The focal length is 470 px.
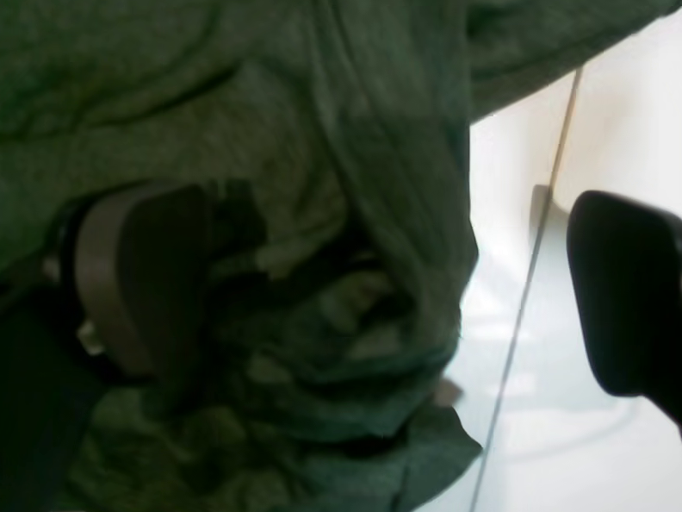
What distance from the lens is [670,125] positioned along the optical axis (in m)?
0.128

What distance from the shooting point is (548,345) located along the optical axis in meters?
0.156

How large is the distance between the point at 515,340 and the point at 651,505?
3.66 inches

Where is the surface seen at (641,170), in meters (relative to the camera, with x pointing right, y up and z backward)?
(0.090, 0.026, -0.133)

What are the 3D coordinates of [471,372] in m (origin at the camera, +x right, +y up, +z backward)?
(0.047, -0.042, -0.165)

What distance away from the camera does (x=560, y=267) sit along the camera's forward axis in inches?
5.79

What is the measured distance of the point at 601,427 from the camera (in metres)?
0.164

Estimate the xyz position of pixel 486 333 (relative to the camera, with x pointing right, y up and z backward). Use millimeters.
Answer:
(50, -27, -158)

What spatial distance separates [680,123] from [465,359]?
99 mm

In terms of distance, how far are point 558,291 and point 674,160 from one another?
51mm

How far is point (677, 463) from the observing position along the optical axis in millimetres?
166

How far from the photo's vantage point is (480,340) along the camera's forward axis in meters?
0.160

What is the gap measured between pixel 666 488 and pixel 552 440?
5.1cm

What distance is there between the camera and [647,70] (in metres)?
0.125

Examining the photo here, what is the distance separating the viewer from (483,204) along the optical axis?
14.5cm

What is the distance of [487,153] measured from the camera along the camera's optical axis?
140mm

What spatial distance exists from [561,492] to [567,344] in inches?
2.59

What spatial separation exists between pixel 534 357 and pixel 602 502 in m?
0.072
